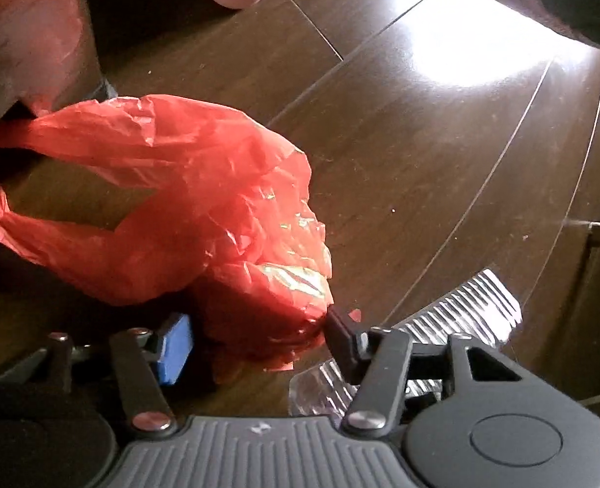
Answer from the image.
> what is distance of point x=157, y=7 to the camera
15.3 centimetres
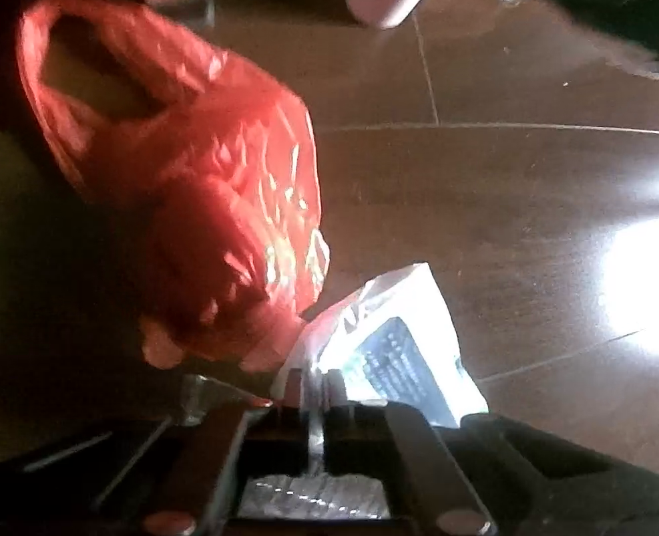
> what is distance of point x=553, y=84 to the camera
29.1 centimetres
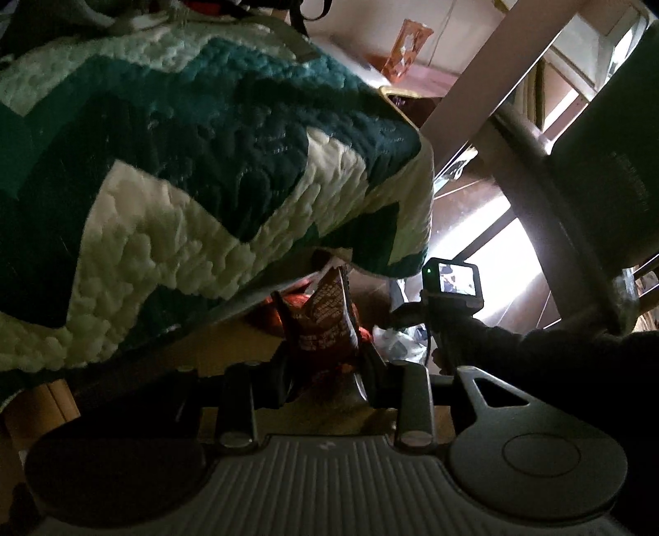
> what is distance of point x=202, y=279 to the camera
22.2 centimetres
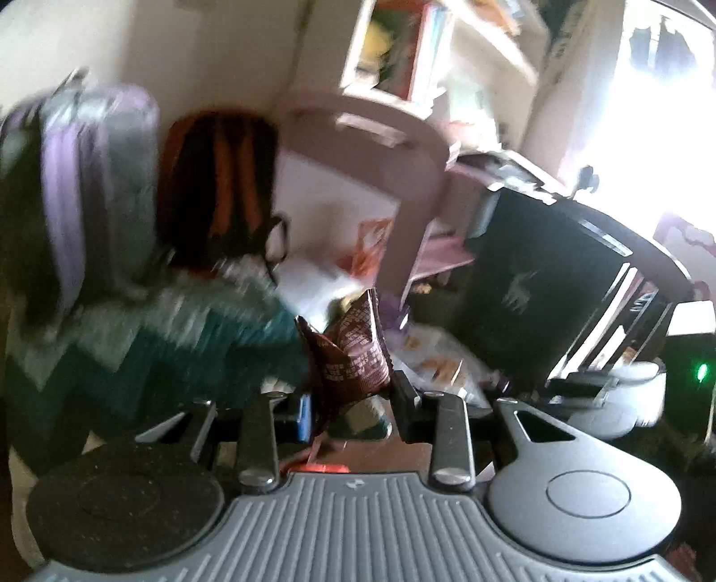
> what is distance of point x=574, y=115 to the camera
114.4 centimetres
